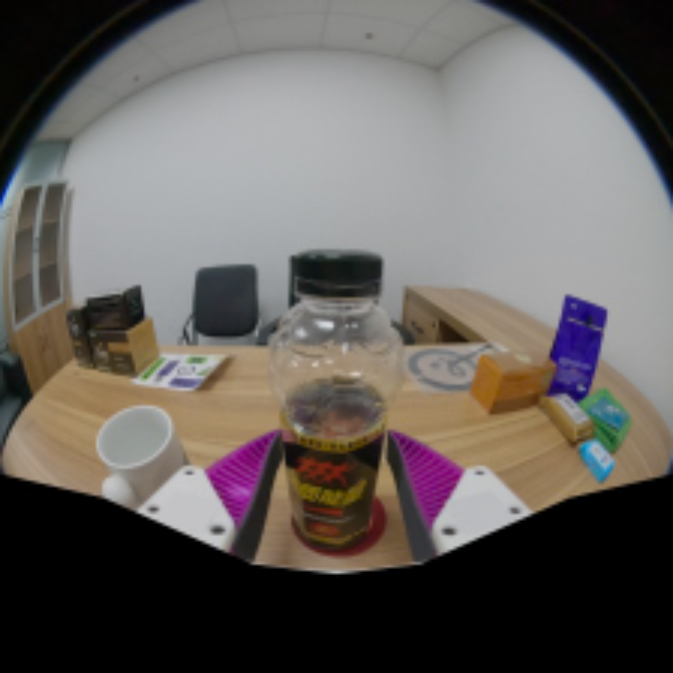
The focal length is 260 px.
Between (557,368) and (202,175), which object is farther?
(202,175)

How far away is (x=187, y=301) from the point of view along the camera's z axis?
1.546 metres

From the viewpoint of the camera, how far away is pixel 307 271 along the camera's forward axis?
98 millimetres

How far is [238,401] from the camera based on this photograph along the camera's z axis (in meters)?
0.378

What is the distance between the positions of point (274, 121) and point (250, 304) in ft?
3.957

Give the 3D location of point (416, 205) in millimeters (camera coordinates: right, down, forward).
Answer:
(504, -837, 1501)

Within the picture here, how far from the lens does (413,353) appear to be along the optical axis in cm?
56.0

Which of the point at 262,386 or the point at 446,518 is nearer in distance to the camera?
the point at 446,518

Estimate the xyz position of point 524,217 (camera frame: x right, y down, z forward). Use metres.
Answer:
(0.864, -0.544, 0.889)

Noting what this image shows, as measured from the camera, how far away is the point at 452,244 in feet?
5.284

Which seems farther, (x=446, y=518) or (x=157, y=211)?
(x=157, y=211)

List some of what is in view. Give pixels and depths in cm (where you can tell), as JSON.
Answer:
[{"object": "wooden table", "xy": [211, 407], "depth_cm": 35.6}, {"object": "white cup", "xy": [136, 452], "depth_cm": 19.0}, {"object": "dark box", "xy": [115, 331], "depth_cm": 36.7}, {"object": "small carton", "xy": [512, 383], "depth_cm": 33.2}, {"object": "black office chair", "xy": [220, 301], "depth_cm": 131.7}, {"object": "clear bottle", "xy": [334, 392]}]

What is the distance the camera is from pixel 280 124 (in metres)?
1.220

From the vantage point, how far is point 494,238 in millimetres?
1150

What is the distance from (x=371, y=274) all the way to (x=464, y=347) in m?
0.585

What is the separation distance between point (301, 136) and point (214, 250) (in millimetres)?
914

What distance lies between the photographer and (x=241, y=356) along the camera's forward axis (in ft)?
1.719

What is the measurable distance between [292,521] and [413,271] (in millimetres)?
1659
